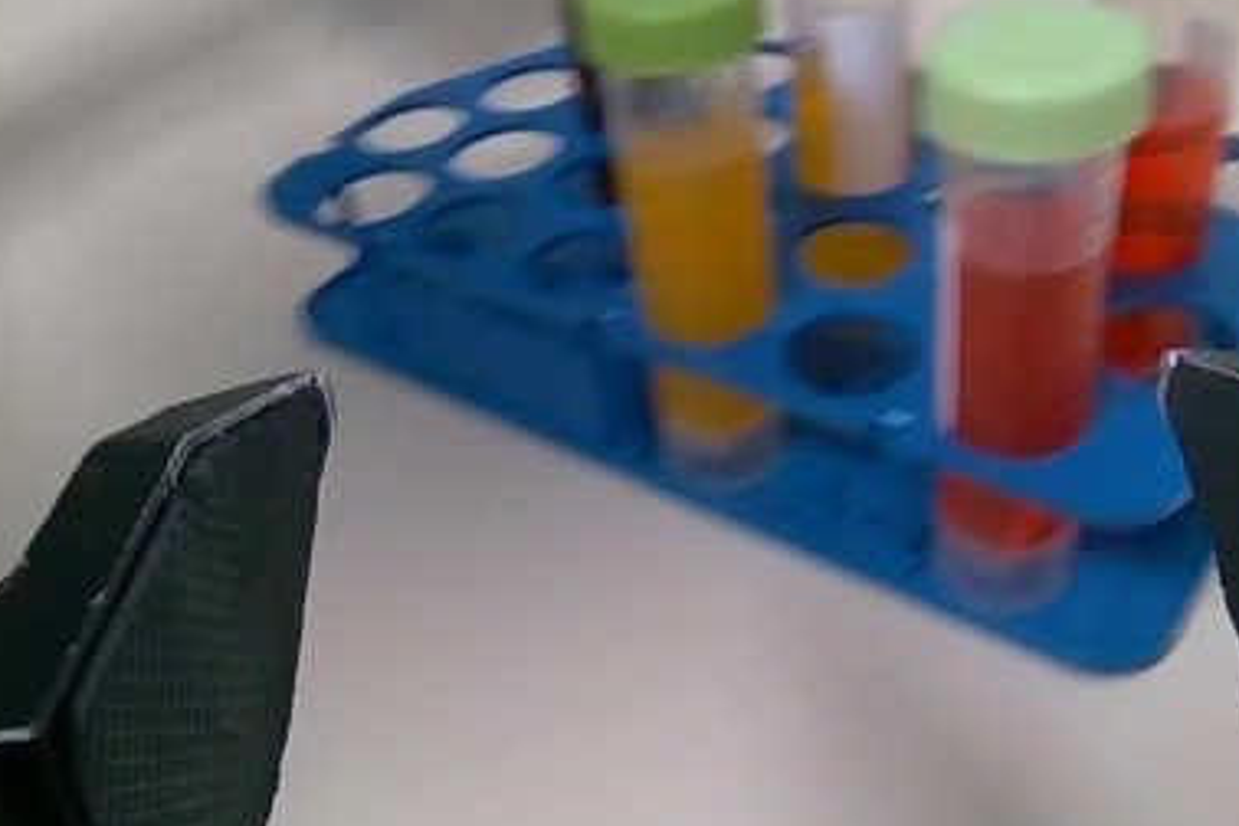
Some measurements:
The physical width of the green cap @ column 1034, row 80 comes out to 35mm.
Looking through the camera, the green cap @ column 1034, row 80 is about 197mm away.
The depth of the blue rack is 301mm.
